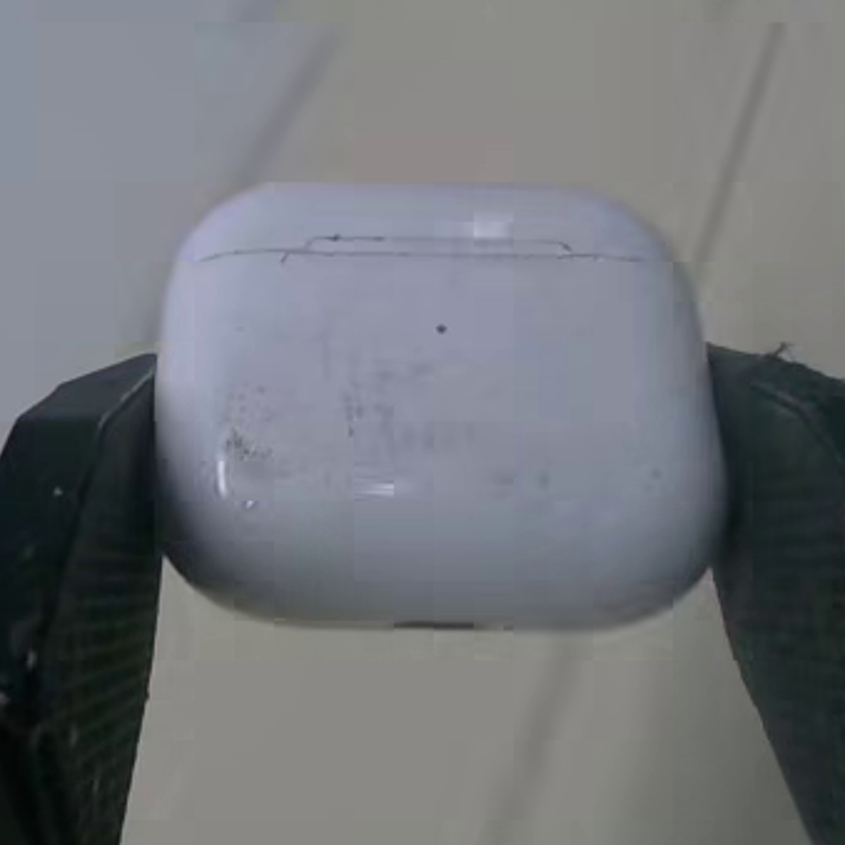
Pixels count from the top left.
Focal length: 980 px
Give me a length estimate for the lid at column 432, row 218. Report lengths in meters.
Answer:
0.043 m
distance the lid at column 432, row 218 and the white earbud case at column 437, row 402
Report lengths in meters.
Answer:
0.020 m
